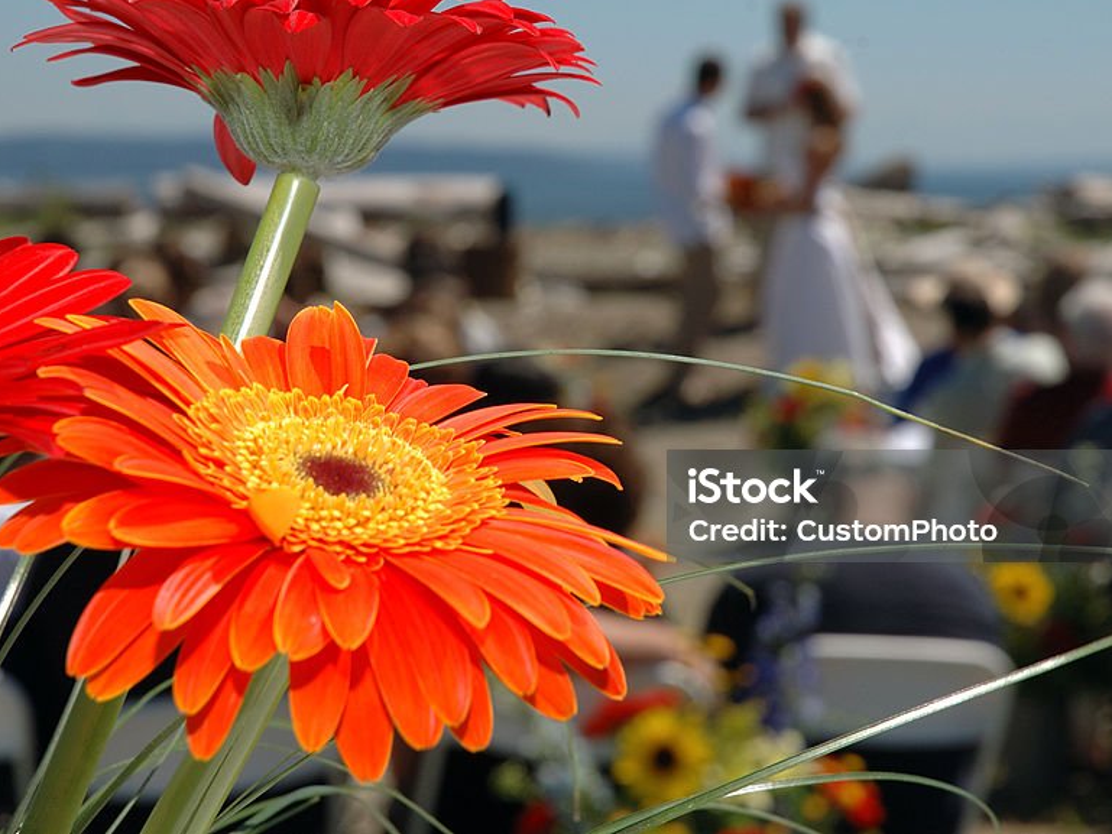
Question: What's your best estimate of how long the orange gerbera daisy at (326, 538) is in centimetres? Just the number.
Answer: 10.1

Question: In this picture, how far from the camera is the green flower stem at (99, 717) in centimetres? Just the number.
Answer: 35.2

